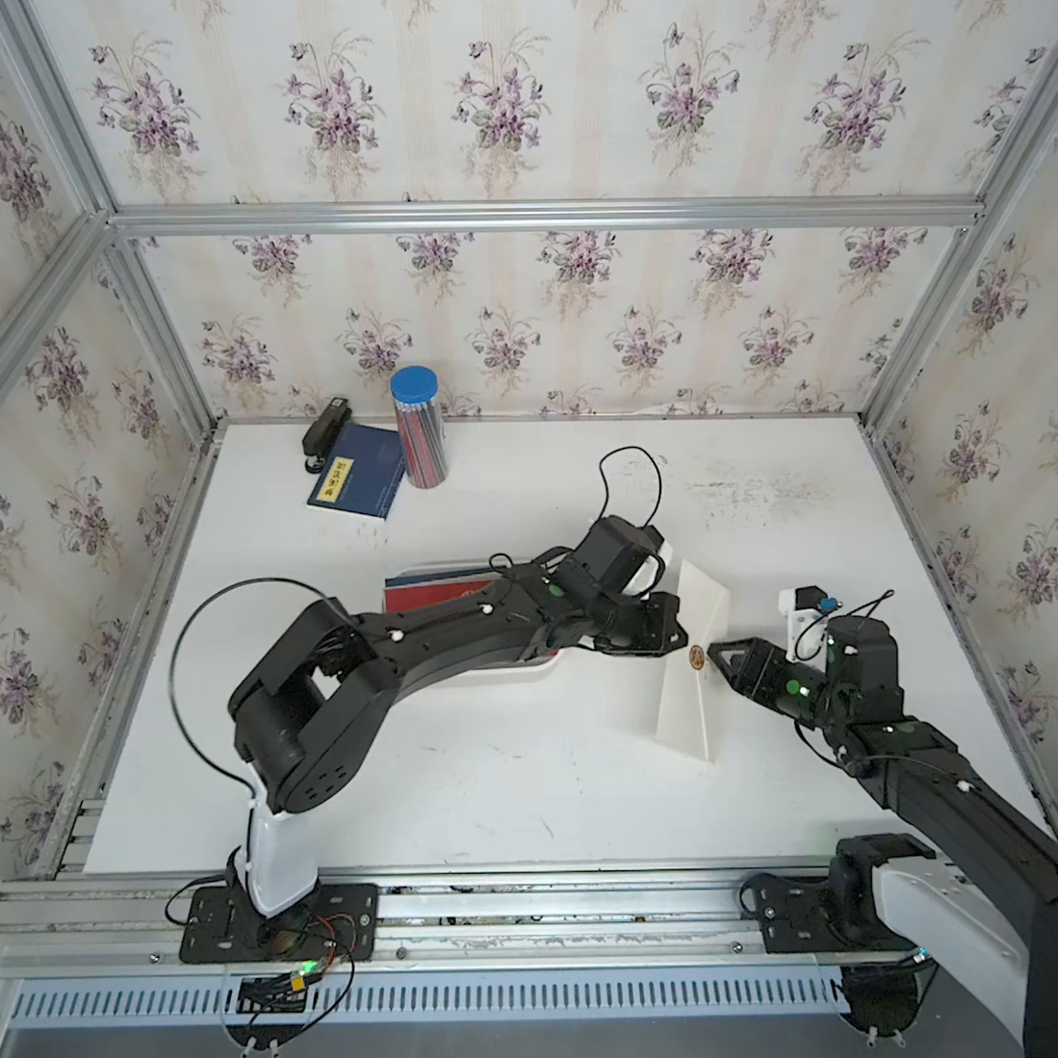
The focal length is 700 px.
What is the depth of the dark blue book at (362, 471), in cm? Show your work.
Endpoints: (326, 458), (398, 484)
Real size ≈ 13.1 cm
Apparent size = √((398 − 326)² + (484 − 458)²) = 77 px
Depth = focal length × real size / apparent size = 700 × 13.1 / 77 = 119.1 cm
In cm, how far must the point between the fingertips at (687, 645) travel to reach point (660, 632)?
11.0
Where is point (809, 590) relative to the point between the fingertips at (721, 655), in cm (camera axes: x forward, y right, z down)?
-6.9, 8.1, -9.1
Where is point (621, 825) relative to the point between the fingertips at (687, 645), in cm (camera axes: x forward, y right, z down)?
-1.5, -8.1, 20.6
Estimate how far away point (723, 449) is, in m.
1.21
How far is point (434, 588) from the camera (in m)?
0.93
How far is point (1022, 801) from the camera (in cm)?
84.1
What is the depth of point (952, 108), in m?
0.89
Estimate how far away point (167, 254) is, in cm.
102.2
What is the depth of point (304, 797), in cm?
48.5
